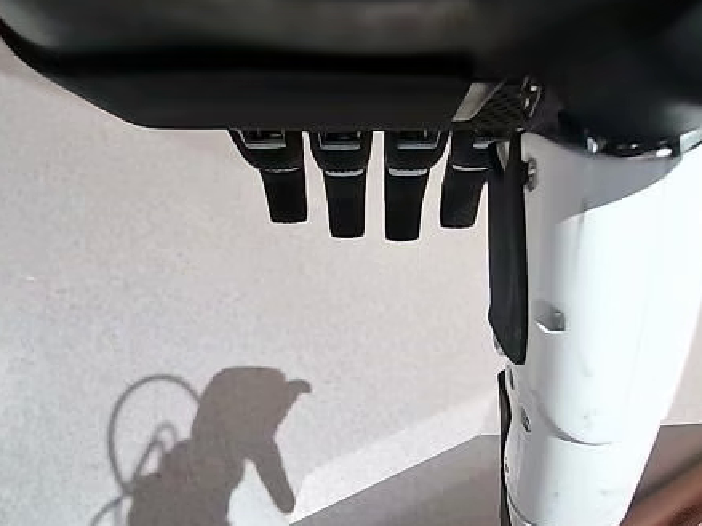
Point 120,320 — depth? Use centimetres. Return JSON. Answer: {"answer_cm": 60.2}
Point 231,218 — depth? Use centimetres. Return JSON. Answer: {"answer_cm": 70.7}
Point 335,502 — depth? Use centimetres. Return JSON. Answer: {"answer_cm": 55.9}
Point 31,242 — depth? Use centimetres. Return JSON. Answer: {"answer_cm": 62.4}
Point 83,466 — depth? Use centimetres. Return JSON. Answer: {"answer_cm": 52.3}
Point 167,422 — depth? Use centimetres. Return JSON. Answer: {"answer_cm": 56.0}
